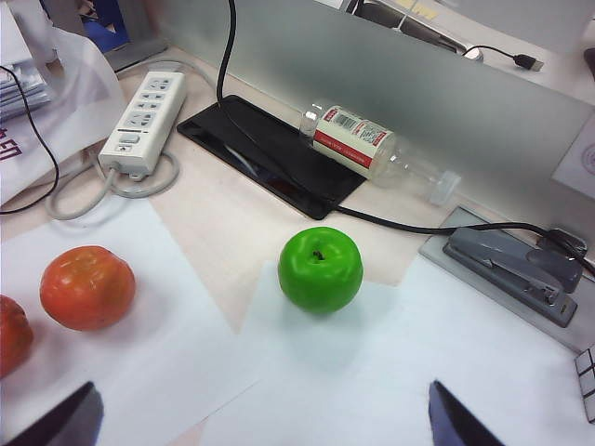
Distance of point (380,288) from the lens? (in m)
About 0.441 m.
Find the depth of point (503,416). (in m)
About 0.362 m.
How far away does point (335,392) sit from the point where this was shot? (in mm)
About 374 mm.
